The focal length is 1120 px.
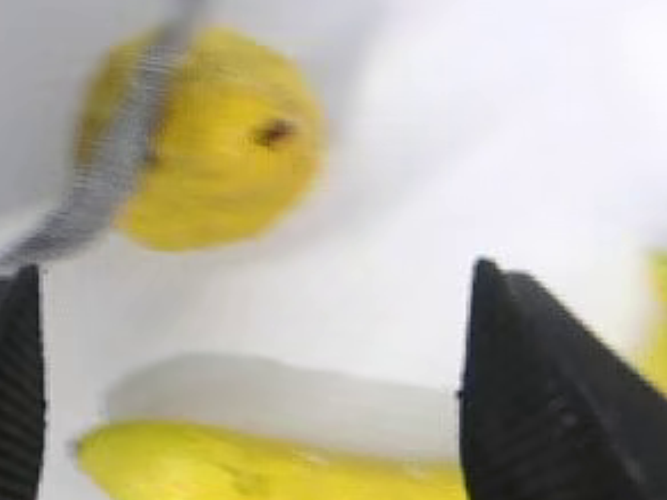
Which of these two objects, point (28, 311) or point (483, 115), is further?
point (483, 115)

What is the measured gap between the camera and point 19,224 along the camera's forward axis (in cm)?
34.3

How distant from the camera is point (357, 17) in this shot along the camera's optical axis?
1.131 ft

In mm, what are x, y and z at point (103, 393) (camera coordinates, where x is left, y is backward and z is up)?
(68, -338, -43)

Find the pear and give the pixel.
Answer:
[202,135]

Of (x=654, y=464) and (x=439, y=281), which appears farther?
(x=439, y=281)

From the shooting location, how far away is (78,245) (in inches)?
13.10

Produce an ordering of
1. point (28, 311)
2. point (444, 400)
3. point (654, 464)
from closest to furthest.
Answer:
1. point (654, 464)
2. point (28, 311)
3. point (444, 400)

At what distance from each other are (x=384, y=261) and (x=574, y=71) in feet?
0.265

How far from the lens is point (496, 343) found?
11.0cm

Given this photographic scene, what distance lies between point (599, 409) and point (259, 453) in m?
0.226

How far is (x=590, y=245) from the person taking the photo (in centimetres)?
33.5

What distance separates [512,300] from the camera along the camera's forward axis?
11.1 cm

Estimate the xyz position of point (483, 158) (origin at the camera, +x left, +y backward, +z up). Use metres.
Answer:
(-0.045, -0.339, 0.028)

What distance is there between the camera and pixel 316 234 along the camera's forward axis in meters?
0.341

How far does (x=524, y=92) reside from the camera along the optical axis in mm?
340

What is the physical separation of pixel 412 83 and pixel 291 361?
0.092 meters

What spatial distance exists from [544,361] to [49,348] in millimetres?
262
